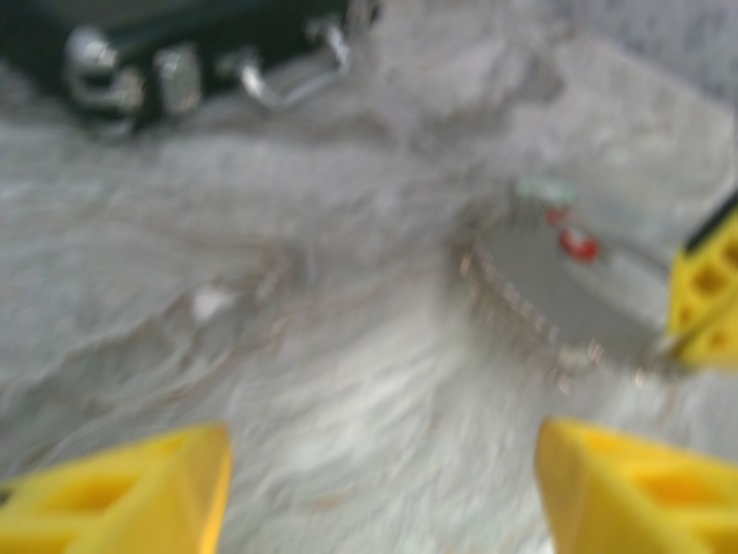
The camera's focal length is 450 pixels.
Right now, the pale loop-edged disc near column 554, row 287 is 22.7 cm from the gripper tips.
